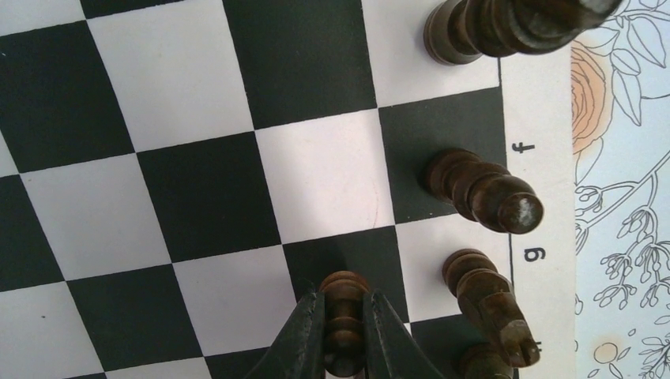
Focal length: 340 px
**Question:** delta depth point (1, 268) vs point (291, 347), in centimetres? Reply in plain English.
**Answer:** Along the optical axis, point (1, 268) is offset behind point (291, 347) by 4.9 cm.

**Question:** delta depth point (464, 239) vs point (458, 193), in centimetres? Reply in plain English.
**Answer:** Along the optical axis, point (464, 239) is offset behind point (458, 193) by 3.0 cm.

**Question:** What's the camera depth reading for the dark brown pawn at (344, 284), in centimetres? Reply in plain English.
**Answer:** The distance from the camera to the dark brown pawn at (344, 284) is 9.7 cm.

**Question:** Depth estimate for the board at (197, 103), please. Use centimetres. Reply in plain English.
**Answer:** Seen from the camera, the board at (197, 103) lies at a depth of 9.9 cm.

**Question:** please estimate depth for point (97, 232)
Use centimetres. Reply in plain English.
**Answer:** The depth of point (97, 232) is 10.9 cm.

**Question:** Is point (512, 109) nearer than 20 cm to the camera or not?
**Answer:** Yes.

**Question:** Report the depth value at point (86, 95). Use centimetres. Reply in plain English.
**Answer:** The distance between the lens and point (86, 95) is 9.8 cm.

